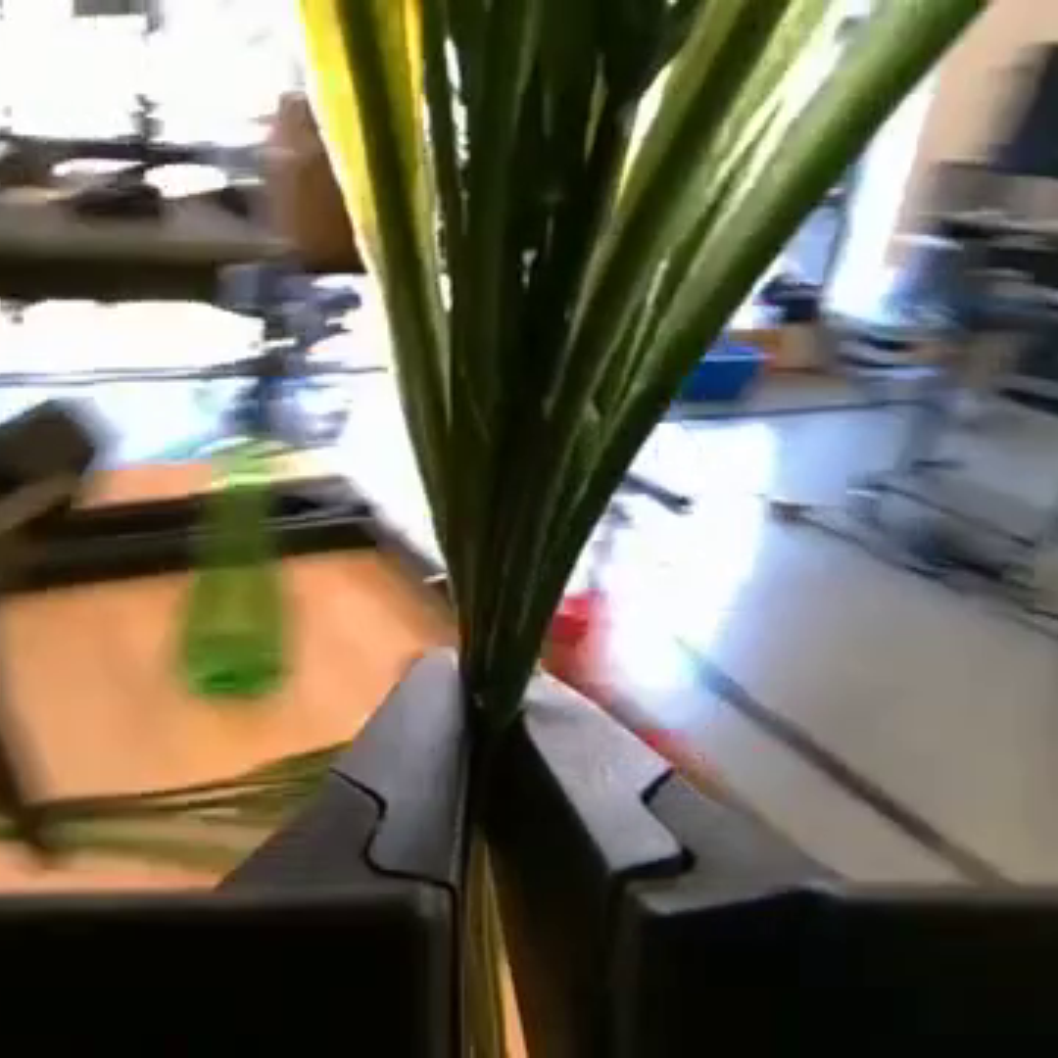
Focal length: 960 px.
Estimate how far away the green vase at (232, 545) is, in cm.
49.6
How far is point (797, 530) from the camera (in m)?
3.185
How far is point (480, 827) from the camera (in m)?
0.092
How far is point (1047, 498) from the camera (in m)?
3.360
